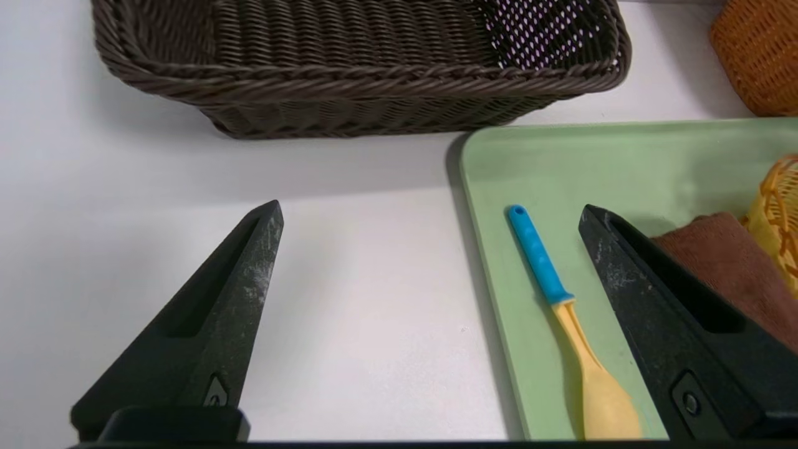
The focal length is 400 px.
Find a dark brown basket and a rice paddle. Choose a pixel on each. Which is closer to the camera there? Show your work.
Dark brown basket: pixel (349, 82), depth ~ 20.3 cm
Rice paddle: pixel (560, 312), depth ~ 26.9 cm
Depths: 20.3 < 26.9
Answer: dark brown basket
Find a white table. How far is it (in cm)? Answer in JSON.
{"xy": [349, 312], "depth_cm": 25.8}
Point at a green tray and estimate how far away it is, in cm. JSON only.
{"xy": [599, 155], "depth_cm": 34.2}
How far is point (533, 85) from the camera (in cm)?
22.7
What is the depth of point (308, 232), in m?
0.274
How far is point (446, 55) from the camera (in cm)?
34.2
